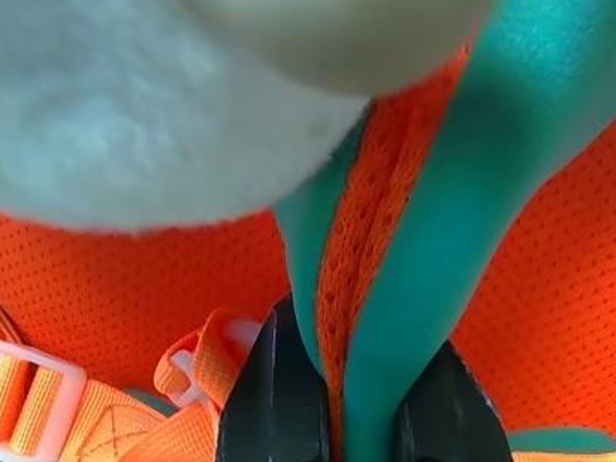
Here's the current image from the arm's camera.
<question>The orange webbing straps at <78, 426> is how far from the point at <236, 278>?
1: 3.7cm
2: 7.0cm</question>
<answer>2: 7.0cm</answer>
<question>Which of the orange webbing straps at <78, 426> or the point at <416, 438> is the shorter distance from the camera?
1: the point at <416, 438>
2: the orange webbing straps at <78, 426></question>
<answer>1: the point at <416, 438></answer>
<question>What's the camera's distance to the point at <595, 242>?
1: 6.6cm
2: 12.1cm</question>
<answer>2: 12.1cm</answer>
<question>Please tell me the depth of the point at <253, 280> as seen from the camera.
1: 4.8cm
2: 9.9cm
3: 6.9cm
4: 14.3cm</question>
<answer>4: 14.3cm</answer>
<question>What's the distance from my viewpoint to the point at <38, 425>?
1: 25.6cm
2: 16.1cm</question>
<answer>2: 16.1cm</answer>
